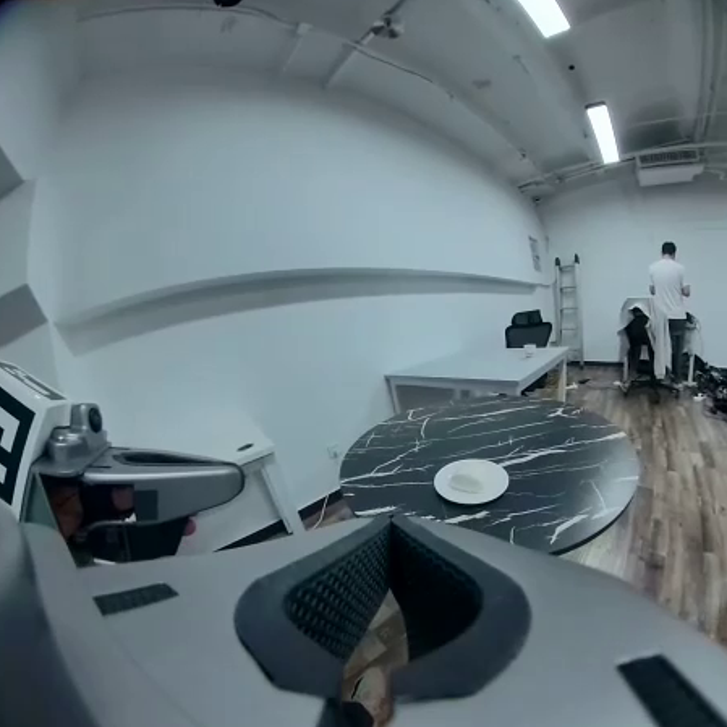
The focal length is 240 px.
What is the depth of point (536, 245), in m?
3.18
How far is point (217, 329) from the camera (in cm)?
107.8
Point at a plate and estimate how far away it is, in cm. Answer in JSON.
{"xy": [470, 481], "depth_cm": 47.9}
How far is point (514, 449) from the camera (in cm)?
57.1
